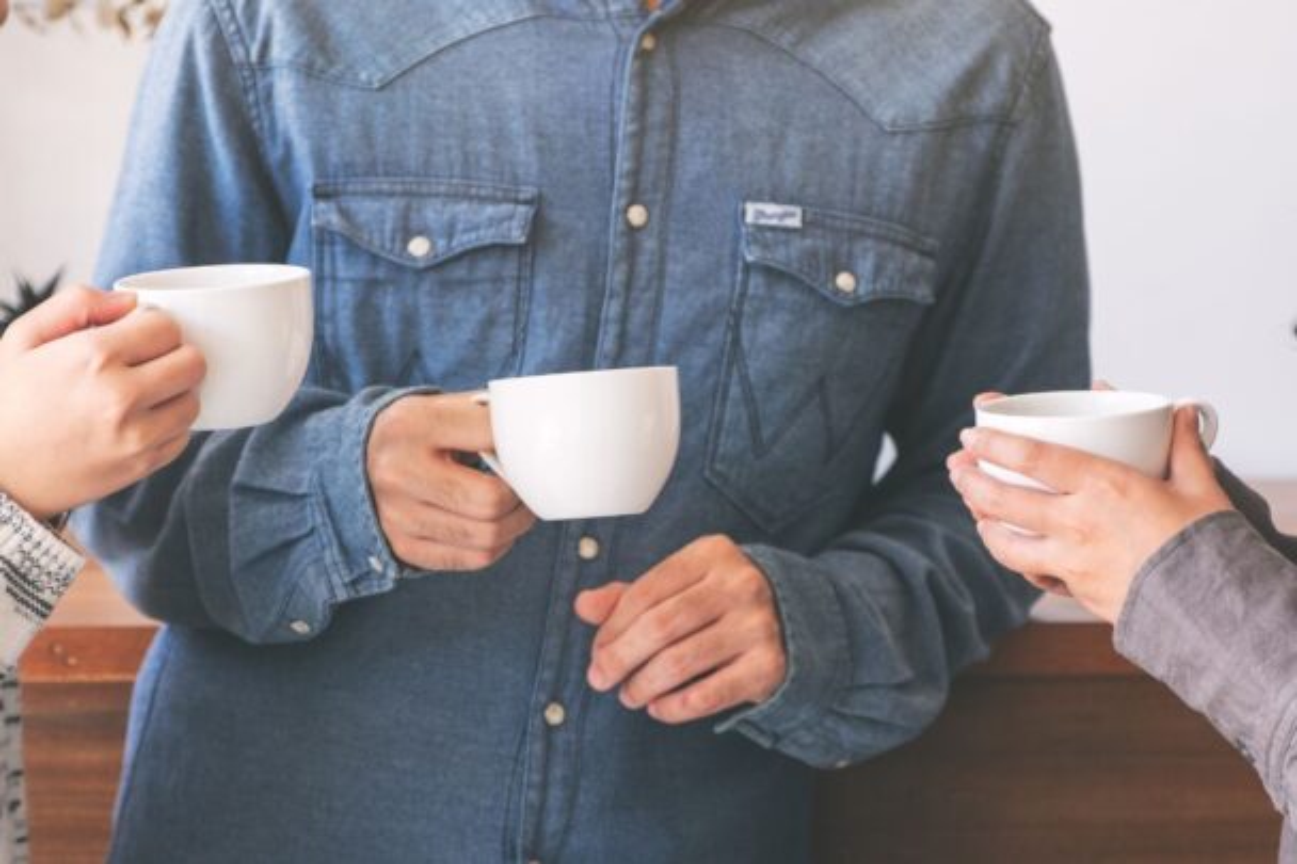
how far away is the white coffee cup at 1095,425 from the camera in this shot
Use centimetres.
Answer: 138.5 cm
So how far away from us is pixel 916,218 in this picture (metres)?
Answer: 1.752 m
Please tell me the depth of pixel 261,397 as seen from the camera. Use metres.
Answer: 1.420 m
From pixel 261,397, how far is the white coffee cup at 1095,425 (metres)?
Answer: 0.422 m
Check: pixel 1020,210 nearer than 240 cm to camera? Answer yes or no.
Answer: yes
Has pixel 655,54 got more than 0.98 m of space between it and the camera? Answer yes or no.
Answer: yes
